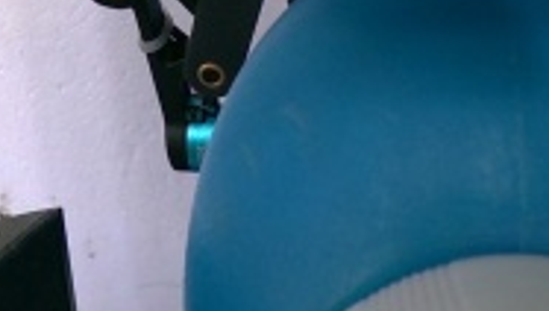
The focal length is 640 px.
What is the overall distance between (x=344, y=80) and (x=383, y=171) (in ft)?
0.04

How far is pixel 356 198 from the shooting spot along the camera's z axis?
75mm

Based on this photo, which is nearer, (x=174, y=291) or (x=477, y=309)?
(x=477, y=309)

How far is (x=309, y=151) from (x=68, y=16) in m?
0.23

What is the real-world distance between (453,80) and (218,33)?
0.09 m

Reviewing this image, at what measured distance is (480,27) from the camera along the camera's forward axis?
0.07 meters

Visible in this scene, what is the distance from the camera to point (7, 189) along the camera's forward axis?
0.30 meters

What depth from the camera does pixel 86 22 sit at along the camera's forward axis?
27.7 centimetres

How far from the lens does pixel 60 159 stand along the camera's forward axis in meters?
0.29

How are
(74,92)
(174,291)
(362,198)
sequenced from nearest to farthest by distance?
(362,198) → (74,92) → (174,291)

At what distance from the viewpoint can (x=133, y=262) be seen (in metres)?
0.30

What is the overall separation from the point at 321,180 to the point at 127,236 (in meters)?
0.24

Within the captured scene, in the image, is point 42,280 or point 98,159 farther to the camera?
point 98,159

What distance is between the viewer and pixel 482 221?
0.200 ft

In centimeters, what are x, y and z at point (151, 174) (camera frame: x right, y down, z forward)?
(-5.5, 0.9, 29.3)

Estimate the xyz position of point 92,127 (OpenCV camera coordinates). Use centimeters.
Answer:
(-7.9, -1.2, 28.9)

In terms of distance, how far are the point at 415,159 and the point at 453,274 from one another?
0.01m

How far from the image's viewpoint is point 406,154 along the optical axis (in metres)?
0.06

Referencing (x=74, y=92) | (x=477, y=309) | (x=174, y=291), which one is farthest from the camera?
(x=174, y=291)

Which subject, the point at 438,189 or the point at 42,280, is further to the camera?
the point at 42,280

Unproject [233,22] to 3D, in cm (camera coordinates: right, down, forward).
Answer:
(-0.9, -2.9, 14.4)

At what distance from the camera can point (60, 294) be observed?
0.10 meters
